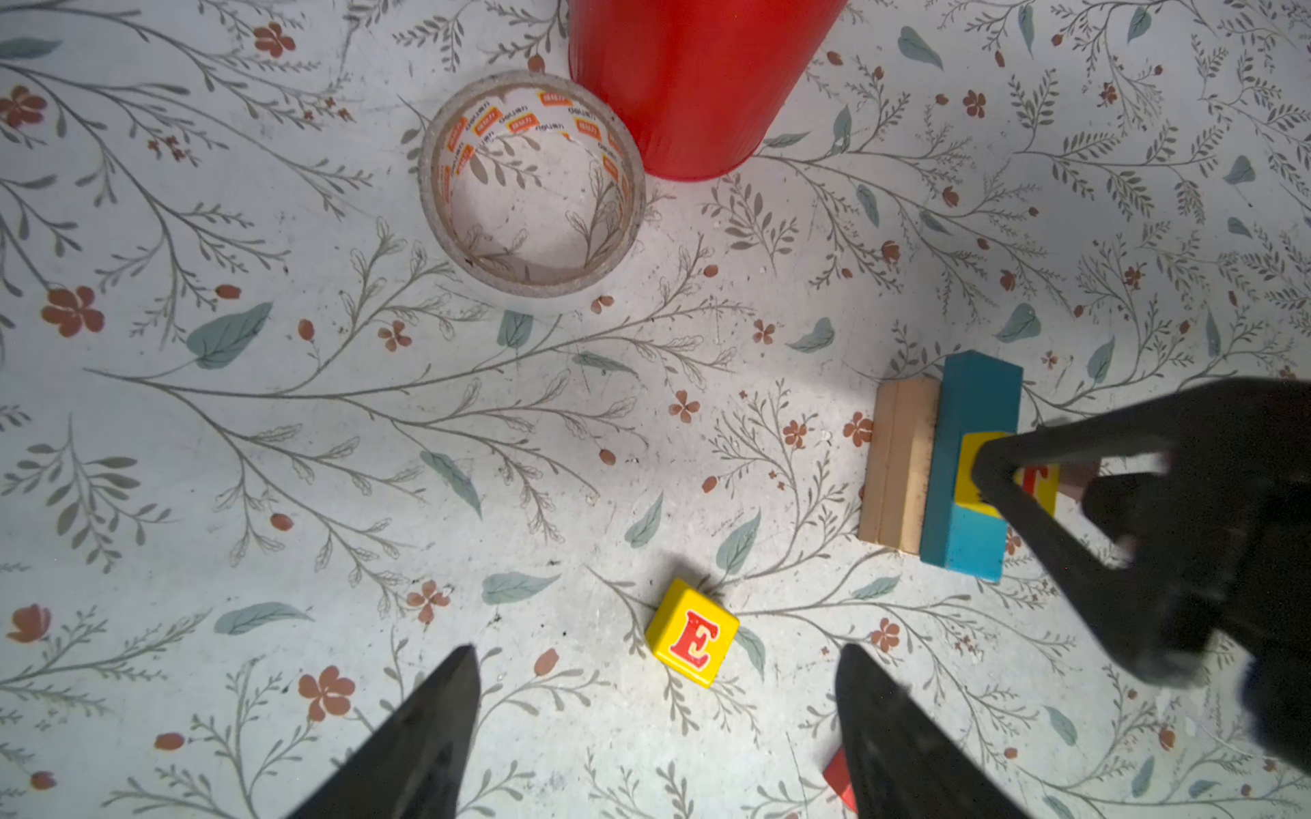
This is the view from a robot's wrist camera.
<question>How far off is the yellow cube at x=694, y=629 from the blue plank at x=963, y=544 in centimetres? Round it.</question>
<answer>It's about 12 centimeters.</answer>
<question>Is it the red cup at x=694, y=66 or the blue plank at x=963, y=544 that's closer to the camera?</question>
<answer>That would be the red cup.</answer>
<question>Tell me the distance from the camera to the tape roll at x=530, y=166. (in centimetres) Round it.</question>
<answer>Somewhere near 21 centimeters.</answer>
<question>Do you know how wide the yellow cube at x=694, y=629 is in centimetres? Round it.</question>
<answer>I'd say 3 centimeters.</answer>
